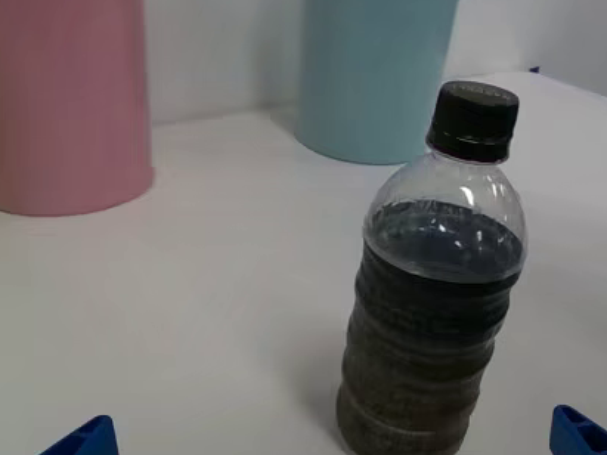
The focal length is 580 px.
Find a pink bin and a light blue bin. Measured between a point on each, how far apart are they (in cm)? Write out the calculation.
Pink bin: pixel (67, 79), depth ≈ 40.7 cm
Light blue bin: pixel (378, 14), depth ≈ 52.4 cm
Gap in the image plane ≈ 24.7 cm
Depth gap = 52.4 - 40.7 = 11.7 cm
Distance = sqrt(gap in the image plane^2 + depth gap^2) = sqrt(24.7^2 + 11.7^2) = 27.3 cm
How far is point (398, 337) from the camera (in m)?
0.243
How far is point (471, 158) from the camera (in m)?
0.212
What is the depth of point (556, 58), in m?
1.040
